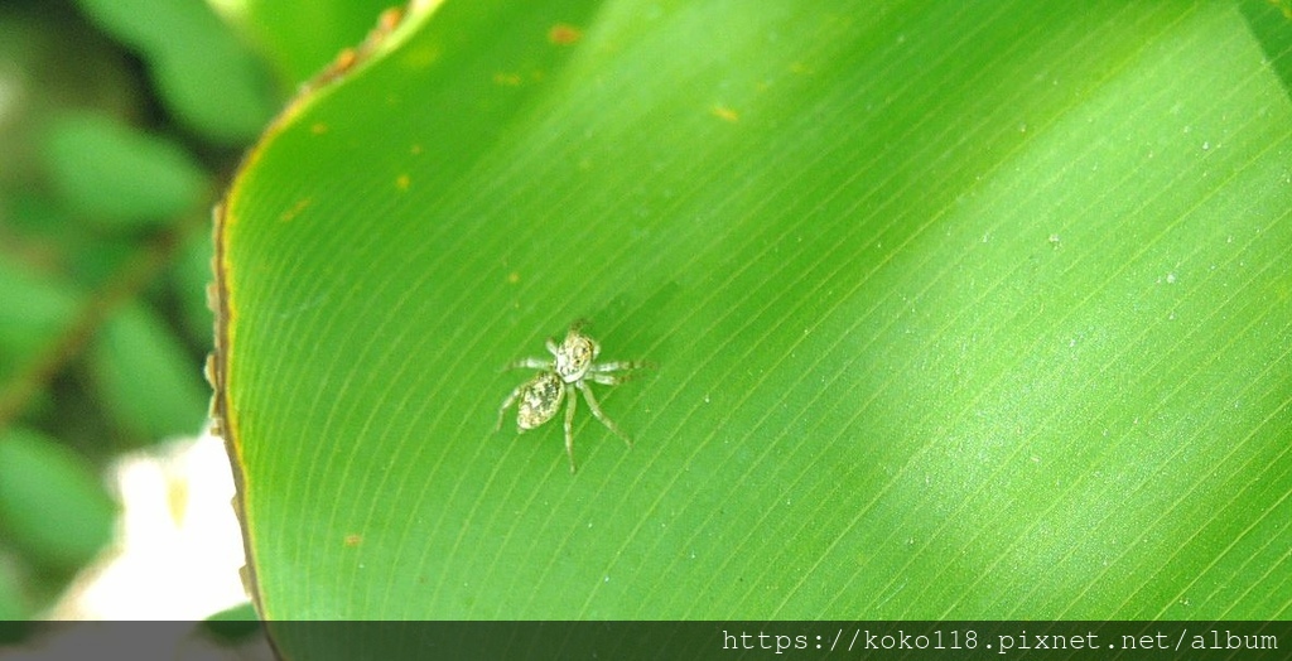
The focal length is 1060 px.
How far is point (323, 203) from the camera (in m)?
0.13
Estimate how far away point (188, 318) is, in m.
0.21
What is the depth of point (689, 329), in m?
0.12
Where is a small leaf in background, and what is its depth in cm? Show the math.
Position in the image: (120, 172)
Endpoints: (46, 146), (202, 201)
Apparent span = √((202 - 46)² + (201 - 146)²) = 165 px
Real span ≈ 3.2 cm
Depth = focal length × real span / apparent span = 1060 × 3.2 / 165 = 20.6 cm
